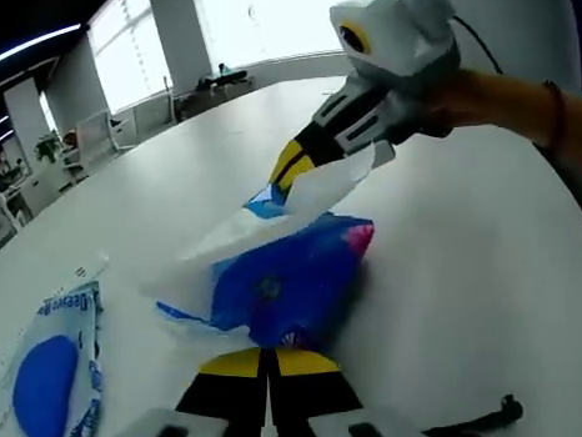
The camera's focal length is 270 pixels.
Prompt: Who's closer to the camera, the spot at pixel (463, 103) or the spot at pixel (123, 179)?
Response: The spot at pixel (463, 103).

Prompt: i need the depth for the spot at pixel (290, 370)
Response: 0.084 m.

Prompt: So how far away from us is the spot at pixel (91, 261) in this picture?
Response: 0.269 m.

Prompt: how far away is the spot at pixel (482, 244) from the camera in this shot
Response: 0.188 m.

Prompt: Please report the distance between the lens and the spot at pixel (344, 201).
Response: 0.280 m.

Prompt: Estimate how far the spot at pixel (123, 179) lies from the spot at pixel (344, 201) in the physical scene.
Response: 0.529 m.

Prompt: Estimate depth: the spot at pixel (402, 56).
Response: 0.127 m.

